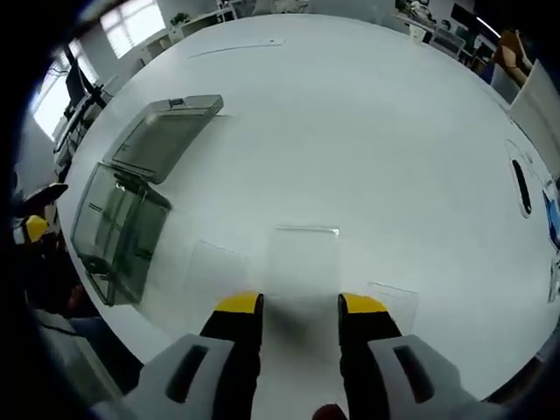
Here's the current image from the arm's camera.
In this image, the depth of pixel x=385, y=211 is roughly 5.6 inches.
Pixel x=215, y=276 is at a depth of 5.1 inches.
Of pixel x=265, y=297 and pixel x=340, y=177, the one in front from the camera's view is pixel x=265, y=297.
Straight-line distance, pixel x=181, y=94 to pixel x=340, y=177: 11.9 inches.
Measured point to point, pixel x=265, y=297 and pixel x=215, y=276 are 1.7 inches apart.
